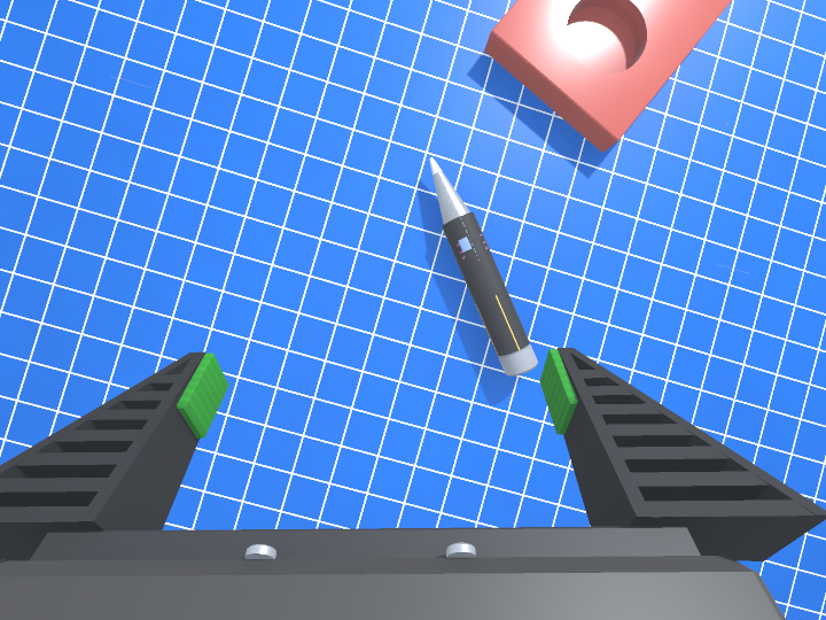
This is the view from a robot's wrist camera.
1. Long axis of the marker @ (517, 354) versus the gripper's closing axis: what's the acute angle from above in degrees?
67
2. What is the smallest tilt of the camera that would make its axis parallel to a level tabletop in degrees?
87
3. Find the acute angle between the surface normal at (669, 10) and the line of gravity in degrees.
0
